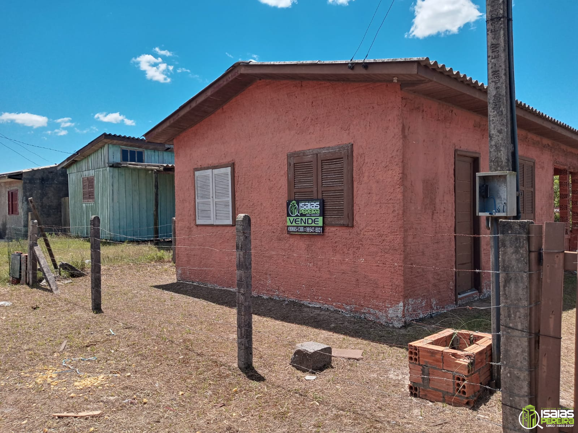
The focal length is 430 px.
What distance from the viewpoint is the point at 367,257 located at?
6527mm

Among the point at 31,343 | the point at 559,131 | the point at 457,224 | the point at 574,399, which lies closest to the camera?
the point at 574,399

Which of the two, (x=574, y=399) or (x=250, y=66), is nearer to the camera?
(x=574, y=399)

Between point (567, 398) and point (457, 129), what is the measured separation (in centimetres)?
471

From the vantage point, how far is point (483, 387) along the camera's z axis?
3.93 meters

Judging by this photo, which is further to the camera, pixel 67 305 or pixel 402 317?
pixel 67 305

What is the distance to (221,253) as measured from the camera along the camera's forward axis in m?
9.24

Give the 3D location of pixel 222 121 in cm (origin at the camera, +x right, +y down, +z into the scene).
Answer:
(-143, -204, 916)

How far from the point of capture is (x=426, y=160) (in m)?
6.61

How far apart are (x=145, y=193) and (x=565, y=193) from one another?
51.8 ft

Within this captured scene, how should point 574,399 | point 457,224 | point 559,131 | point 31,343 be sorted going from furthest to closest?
point 559,131 → point 457,224 → point 31,343 → point 574,399

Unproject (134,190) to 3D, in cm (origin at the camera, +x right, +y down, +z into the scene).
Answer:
(-663, -113, 1833)

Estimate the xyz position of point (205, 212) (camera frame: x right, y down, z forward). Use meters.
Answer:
(-1.87, -0.09, 9.59)

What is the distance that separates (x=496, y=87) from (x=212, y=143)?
6.49m

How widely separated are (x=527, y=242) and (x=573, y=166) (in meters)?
11.8

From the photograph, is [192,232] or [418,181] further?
[192,232]

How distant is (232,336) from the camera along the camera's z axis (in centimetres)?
577

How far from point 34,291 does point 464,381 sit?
8553mm

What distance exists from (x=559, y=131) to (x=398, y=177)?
5826mm

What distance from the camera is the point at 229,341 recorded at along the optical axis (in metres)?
5.54

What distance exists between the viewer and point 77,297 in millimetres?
8211

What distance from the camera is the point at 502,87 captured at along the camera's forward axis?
401cm

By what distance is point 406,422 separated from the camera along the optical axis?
3400 mm
